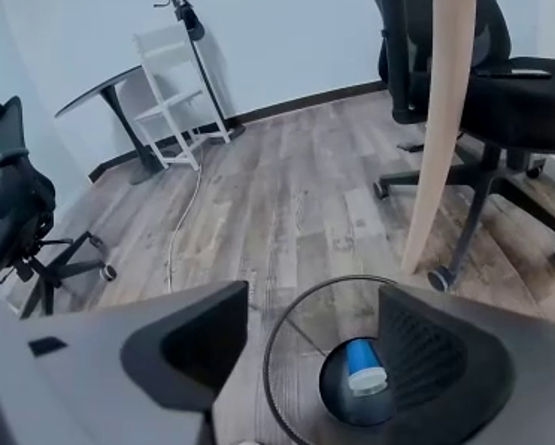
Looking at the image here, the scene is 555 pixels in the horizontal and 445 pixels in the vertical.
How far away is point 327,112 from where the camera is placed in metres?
1.443

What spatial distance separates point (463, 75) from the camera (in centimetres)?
15.9

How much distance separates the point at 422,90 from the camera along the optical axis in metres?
0.316

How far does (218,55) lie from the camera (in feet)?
4.420

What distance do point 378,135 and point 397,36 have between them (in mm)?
865

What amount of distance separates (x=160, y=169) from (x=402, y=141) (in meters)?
1.632

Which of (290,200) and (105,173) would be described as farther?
(105,173)

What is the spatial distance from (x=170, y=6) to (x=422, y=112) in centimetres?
175.8

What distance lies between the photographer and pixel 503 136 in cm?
18.1

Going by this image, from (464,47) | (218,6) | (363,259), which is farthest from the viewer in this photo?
(218,6)

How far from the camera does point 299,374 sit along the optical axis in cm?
47.7

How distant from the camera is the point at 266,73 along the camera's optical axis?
4.725 feet

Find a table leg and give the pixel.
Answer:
[448, 67]

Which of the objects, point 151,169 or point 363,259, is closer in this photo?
point 363,259

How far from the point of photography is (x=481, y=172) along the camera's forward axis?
0.440m

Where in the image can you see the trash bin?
(270, 383)

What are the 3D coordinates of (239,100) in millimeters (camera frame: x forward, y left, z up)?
(1616, 330, 948)

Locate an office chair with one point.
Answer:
[499, 90]

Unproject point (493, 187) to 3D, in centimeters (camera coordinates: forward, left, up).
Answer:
(42.5, -56.0, 6.3)

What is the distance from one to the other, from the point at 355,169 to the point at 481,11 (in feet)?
2.480
